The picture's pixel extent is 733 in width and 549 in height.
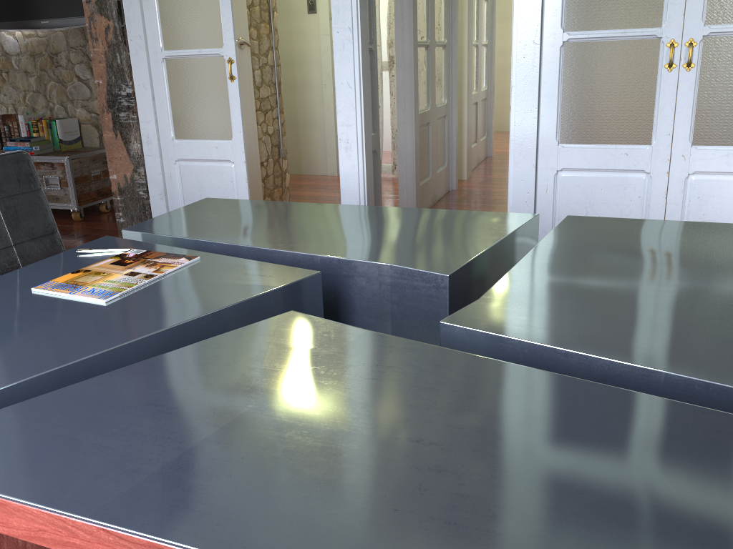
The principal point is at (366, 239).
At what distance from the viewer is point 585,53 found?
8.35 ft

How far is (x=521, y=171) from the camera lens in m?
2.74

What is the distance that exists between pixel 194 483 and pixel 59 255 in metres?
1.11

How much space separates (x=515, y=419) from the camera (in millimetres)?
841

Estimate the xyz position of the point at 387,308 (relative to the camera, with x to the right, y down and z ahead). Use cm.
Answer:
(5, 17, 151)

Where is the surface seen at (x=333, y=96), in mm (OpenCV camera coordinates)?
(-306, -1340, 5961)

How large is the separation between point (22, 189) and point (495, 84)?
7.94m

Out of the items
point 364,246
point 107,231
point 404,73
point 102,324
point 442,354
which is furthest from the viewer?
point 107,231

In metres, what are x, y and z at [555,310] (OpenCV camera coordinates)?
(0.35, 0.13, 1.18)

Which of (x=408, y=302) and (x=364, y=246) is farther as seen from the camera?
(x=364, y=246)

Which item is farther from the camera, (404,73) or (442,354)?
(404,73)

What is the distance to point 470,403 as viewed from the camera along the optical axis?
88 cm

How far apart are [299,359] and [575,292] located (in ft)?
1.92

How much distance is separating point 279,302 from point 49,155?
13.1 ft

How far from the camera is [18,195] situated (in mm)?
1668

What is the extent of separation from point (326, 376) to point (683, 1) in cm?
217

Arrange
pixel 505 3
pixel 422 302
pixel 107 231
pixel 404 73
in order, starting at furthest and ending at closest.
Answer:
pixel 505 3, pixel 107 231, pixel 404 73, pixel 422 302

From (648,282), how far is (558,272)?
178mm

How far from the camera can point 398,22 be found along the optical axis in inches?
155

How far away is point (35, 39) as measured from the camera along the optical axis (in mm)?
5012

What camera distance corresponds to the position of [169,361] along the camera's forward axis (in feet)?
3.41

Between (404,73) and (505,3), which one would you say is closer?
(404,73)

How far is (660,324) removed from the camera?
111 cm
